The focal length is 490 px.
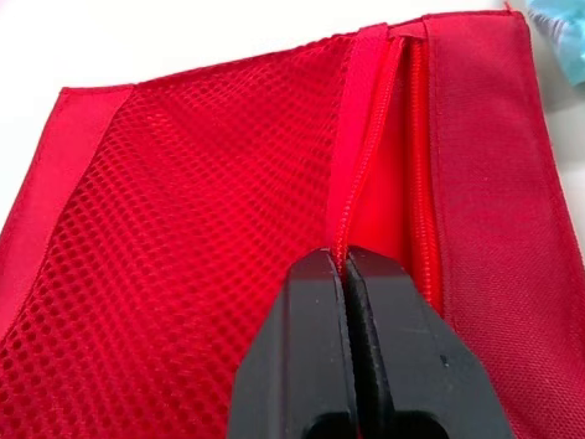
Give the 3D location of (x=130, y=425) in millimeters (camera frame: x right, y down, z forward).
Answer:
(-36, 47, 111)

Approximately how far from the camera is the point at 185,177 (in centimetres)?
15.5

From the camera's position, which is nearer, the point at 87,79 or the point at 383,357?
the point at 383,357

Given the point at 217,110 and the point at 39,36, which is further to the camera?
the point at 39,36

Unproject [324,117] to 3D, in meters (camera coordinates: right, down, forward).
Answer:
(0.009, -0.029, 0.139)

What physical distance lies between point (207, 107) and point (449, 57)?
79mm

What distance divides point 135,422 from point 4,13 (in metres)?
0.310

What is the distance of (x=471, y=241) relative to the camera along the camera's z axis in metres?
0.111

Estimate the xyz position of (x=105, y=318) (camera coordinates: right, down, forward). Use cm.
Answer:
(-4.9, 2.6, 12.9)

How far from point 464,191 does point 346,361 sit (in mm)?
69

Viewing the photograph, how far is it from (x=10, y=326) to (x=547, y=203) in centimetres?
14.2

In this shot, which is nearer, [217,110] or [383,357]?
[383,357]

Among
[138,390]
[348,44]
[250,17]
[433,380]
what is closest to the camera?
[433,380]

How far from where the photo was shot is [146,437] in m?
0.108

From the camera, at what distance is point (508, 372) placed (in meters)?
0.096

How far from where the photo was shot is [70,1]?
0.970 ft

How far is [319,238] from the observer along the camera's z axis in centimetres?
11.7

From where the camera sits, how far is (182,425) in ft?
0.352

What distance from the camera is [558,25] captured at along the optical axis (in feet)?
0.481

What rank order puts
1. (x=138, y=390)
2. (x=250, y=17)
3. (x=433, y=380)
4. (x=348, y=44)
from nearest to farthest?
(x=433, y=380)
(x=138, y=390)
(x=348, y=44)
(x=250, y=17)

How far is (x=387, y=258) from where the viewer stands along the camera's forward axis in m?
0.091

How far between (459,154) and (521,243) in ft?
0.089
